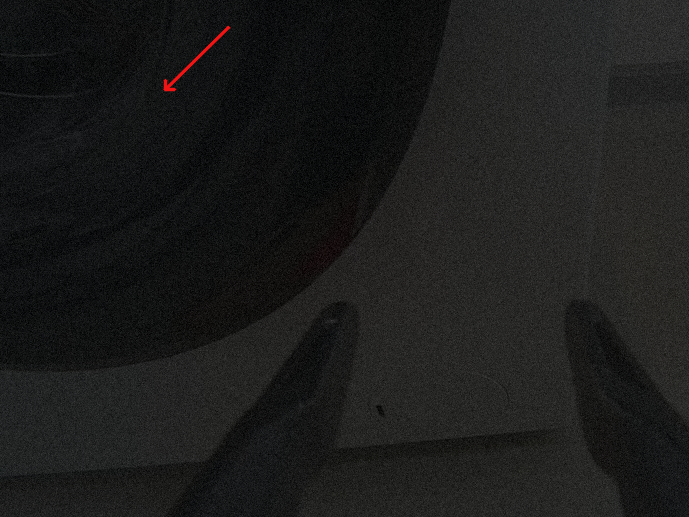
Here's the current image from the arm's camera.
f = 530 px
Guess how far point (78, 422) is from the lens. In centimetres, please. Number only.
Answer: 48.4
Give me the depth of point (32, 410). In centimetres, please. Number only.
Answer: 47.6
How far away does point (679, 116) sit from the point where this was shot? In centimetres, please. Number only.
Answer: 86.0
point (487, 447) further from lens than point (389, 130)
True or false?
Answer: true
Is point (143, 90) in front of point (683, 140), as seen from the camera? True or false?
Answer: true
